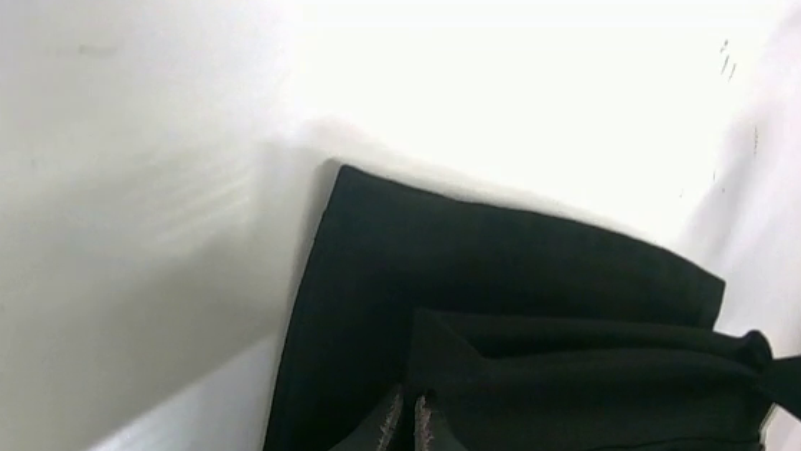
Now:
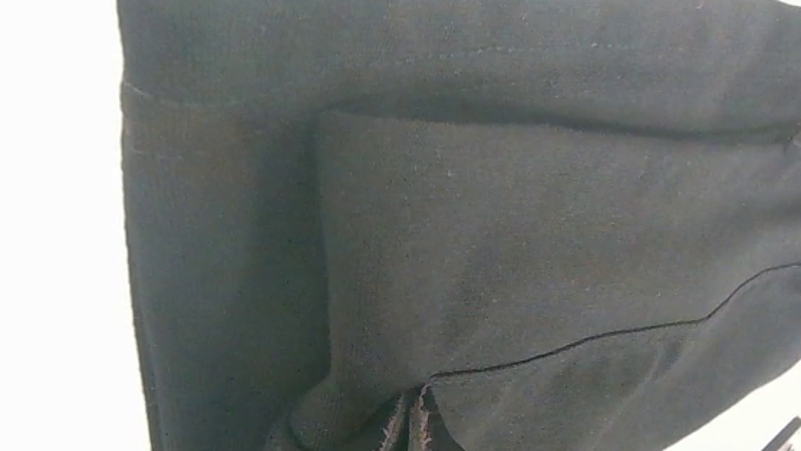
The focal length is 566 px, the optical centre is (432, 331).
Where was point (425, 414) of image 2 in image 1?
on the gripper
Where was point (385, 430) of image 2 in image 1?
on the gripper
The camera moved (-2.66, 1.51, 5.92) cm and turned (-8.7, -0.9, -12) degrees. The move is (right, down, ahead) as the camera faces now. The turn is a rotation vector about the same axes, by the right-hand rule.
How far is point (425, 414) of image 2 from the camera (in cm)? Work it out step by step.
Match in image 1: it moves with the camera, so can't triangulate
Estimated depth: about 12.1 cm
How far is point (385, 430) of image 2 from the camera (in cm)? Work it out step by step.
Match in image 1: it moves with the camera, so can't triangulate
Estimated depth: about 11.0 cm
